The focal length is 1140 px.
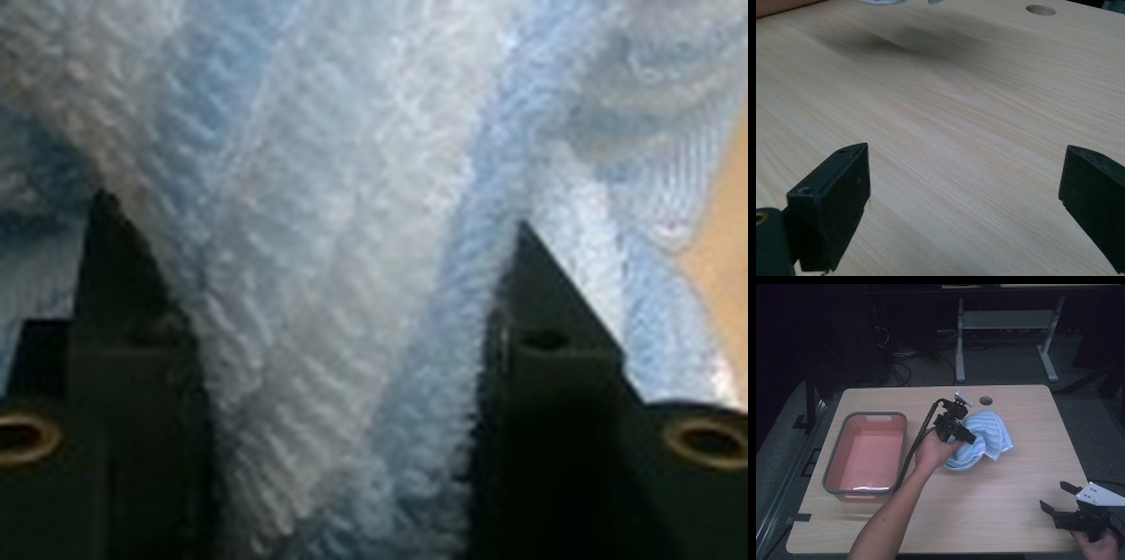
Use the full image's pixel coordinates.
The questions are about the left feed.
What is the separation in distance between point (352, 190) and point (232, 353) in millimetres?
14

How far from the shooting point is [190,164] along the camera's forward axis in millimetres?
80

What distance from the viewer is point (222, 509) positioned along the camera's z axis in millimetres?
84

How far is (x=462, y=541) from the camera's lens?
84mm

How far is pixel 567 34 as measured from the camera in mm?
84

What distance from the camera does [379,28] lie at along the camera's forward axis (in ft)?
0.263

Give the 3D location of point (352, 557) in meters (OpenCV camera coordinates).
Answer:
(-0.002, 0.019, 0.082)

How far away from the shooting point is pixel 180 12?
7.9 centimetres

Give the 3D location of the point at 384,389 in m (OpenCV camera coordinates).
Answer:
(0.000, 0.007, 0.080)

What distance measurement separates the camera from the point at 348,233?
0.260 ft

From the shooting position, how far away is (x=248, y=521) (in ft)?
0.273

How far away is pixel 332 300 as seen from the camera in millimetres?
79

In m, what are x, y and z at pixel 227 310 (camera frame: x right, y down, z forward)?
(-0.011, 0.002, 0.081)
